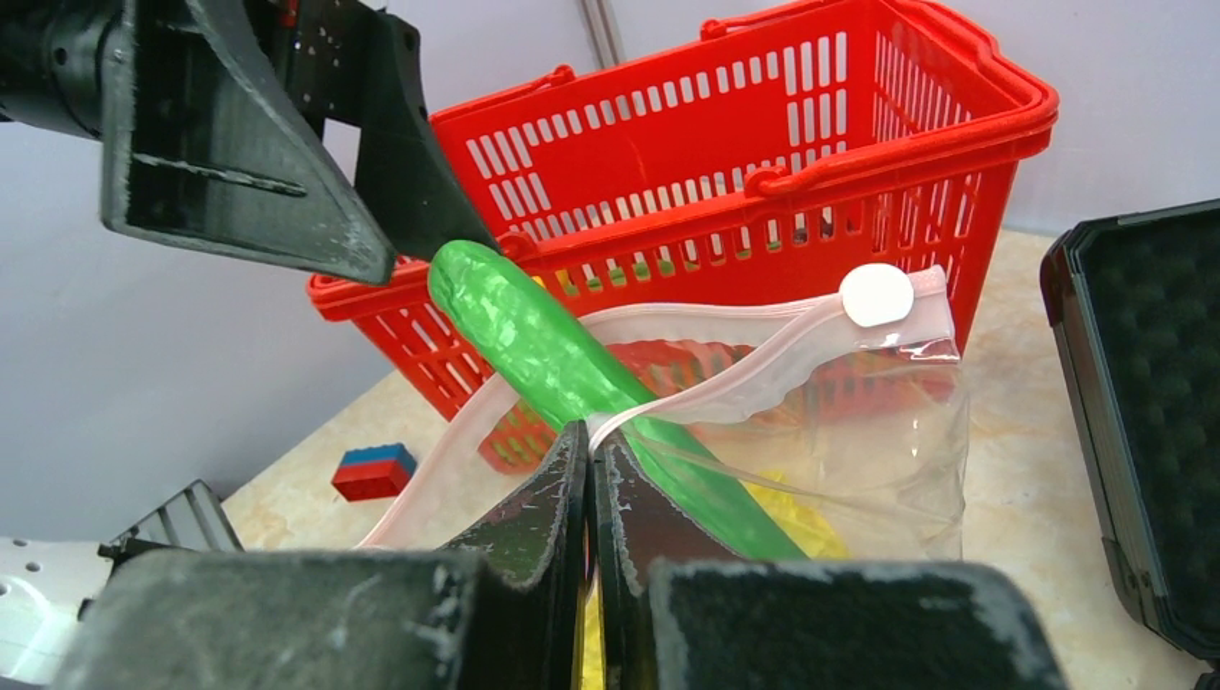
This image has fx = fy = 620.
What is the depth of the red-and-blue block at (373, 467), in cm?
57.2
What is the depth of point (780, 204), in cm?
33.5
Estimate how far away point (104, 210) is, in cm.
17.9
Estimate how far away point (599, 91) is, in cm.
59.2
